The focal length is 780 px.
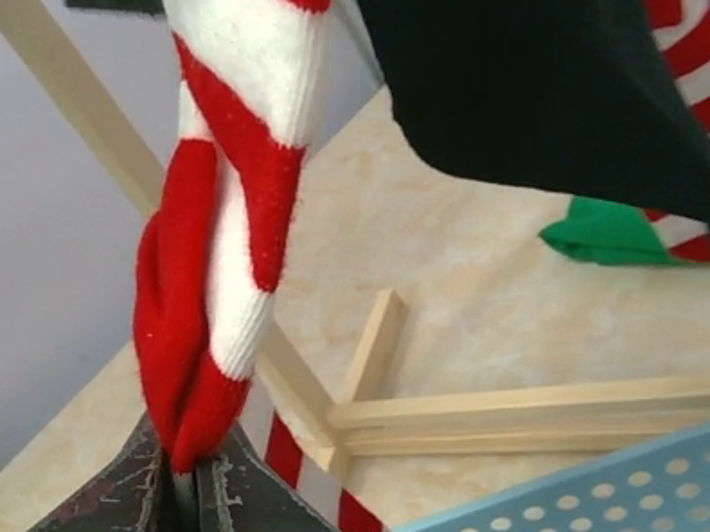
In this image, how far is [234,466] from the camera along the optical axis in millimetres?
101

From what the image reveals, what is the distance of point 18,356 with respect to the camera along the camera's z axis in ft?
2.552

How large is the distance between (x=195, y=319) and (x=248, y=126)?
0.027 m

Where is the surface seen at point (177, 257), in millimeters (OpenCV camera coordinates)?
(-23, -1, 98)

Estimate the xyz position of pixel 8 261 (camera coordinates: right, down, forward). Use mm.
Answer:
(-358, -6, 757)

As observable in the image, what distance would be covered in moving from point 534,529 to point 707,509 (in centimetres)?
6.9

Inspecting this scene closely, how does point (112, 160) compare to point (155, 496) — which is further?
point (112, 160)

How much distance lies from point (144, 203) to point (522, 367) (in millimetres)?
261

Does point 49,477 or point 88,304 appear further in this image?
point 88,304

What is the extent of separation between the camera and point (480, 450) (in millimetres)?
469

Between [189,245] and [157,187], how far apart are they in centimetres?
32.5

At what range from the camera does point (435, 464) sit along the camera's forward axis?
0.485 m

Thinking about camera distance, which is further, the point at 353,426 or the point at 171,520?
the point at 353,426

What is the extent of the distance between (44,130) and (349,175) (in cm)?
32.0

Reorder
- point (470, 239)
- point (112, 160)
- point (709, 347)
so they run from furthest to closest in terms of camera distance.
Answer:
point (470, 239), point (709, 347), point (112, 160)

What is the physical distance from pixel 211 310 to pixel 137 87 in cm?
77.7

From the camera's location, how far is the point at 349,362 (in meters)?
0.602

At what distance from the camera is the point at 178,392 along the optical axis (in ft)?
0.333

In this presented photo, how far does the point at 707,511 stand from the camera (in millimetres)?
352

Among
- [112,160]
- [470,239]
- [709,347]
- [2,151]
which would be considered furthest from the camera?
[2,151]

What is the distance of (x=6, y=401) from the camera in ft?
2.545

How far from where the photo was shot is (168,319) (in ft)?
0.328

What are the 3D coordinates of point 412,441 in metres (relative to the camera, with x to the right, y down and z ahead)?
(0.033, 0.106, 0.480)
